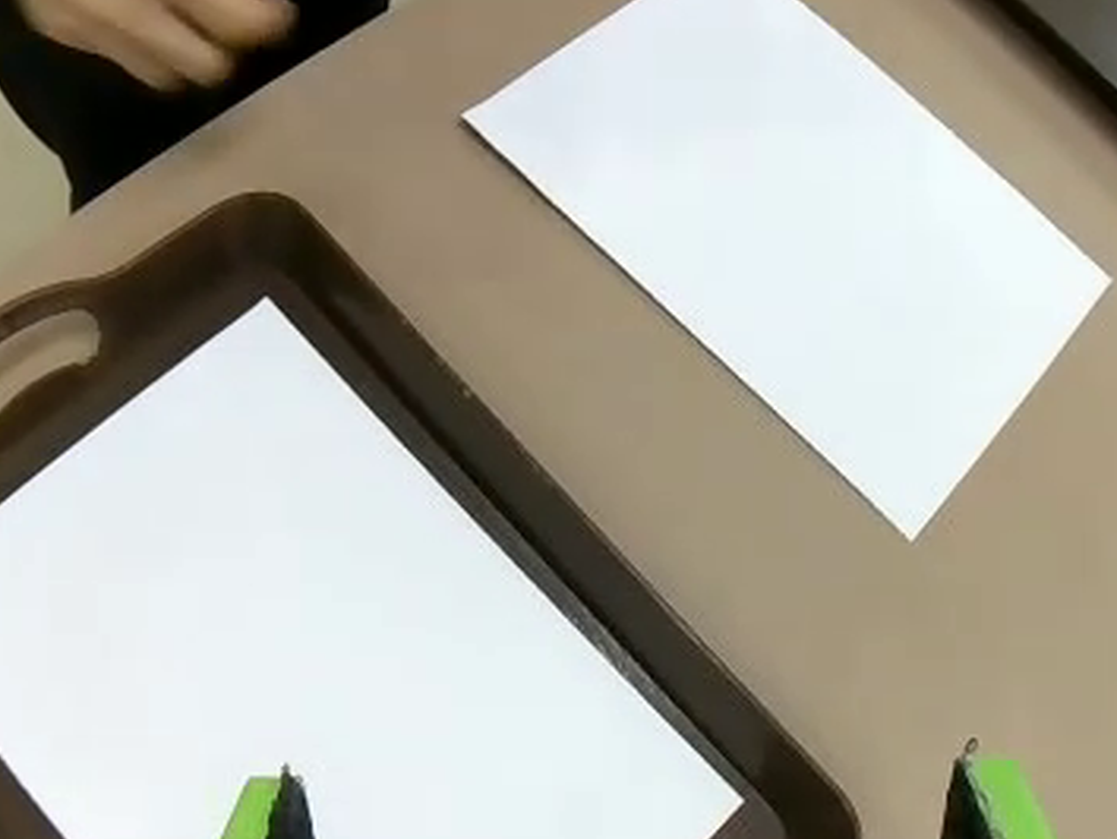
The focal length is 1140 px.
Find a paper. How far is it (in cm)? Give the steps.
Pixel: (724, 146)
Opposite edges: (601, 24), (1012, 411)
Apparent size = √((1012 − 601)² + (411 − 24)²) = 565 px
Real size ≈ 29.4 cm
Depth = focal length × real size ÷ apparent size = 1140 × 29.4 ÷ 565 = 59.3 cm
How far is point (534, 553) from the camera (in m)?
0.470
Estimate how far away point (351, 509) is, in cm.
46.1
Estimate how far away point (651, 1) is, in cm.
59.4
